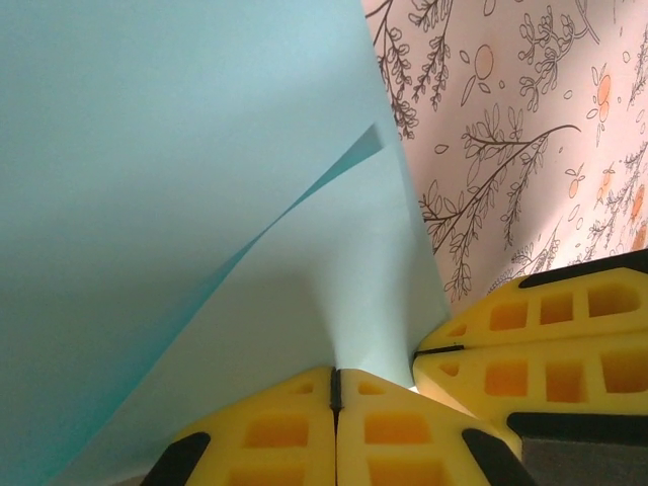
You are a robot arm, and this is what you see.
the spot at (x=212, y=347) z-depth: 0.071 m
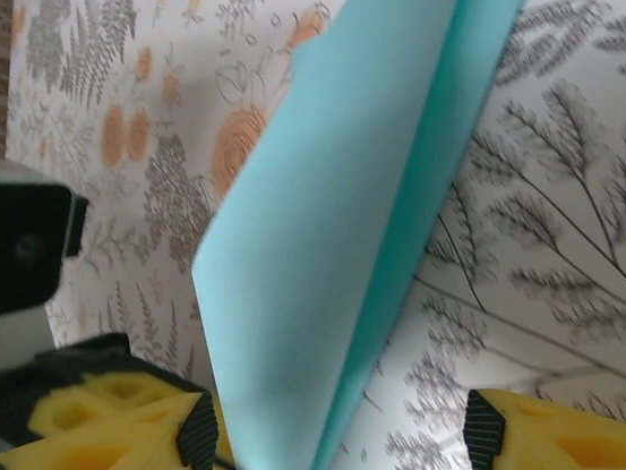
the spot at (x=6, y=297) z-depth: 0.135 m
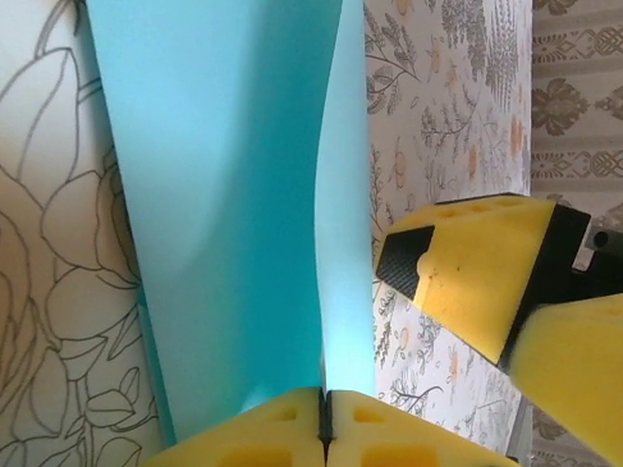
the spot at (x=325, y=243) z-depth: 0.100 m
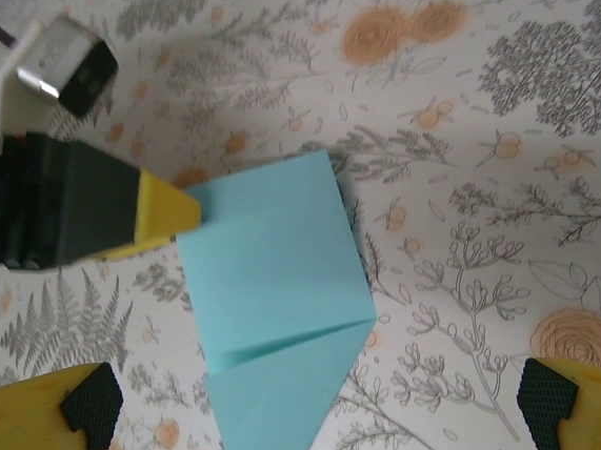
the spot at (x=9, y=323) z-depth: 0.366 m
